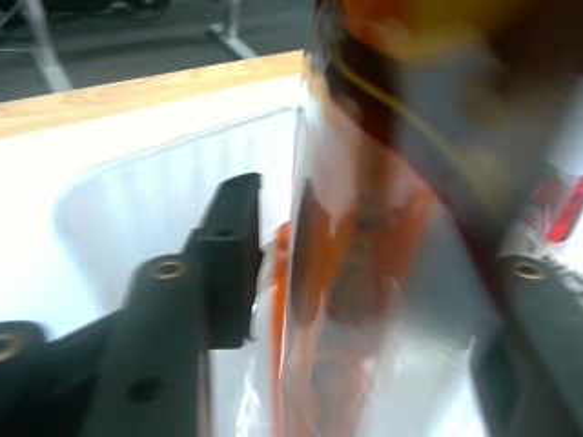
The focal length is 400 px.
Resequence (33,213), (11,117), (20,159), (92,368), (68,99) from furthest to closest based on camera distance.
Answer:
(68,99) > (11,117) > (20,159) > (33,213) > (92,368)

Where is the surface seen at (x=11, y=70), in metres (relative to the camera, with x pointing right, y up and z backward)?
(-1.036, 0.551, -1.462)

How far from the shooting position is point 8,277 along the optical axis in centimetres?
20.7

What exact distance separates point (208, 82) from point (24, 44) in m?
1.601

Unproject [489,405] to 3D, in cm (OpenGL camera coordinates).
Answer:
(3.5, -3.3, -6.8)

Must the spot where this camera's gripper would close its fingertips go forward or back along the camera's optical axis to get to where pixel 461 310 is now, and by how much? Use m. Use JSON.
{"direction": "back", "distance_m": 0.035}

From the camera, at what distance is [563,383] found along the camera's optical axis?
0.167 ft

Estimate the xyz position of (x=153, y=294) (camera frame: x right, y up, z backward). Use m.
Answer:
(-0.024, -0.013, -0.069)

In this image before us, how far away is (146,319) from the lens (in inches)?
2.48

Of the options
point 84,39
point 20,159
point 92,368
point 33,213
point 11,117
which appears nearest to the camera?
point 92,368

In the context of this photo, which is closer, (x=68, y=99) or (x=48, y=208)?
(x=48, y=208)

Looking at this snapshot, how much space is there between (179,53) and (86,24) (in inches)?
17.44

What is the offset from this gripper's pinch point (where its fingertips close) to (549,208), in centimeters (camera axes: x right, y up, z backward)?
(19.2, 1.4, -19.5)

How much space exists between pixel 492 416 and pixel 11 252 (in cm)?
24.2

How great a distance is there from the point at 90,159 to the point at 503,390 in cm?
28.3

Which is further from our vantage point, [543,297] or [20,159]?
[20,159]

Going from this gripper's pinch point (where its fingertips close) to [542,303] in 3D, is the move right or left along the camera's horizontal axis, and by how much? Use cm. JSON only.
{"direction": "right", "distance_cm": 3.1}

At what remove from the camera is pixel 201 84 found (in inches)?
15.05

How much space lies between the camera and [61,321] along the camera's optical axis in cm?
19.7

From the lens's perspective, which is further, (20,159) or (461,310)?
(20,159)

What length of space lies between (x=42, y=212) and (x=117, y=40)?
1.741m

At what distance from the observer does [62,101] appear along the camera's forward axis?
0.332 m

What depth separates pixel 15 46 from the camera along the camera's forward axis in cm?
152.7

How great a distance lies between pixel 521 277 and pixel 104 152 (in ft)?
0.918

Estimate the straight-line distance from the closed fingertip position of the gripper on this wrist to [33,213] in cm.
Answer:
20.8

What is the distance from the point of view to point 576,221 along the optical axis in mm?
320

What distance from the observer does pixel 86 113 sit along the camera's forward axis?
0.321 m
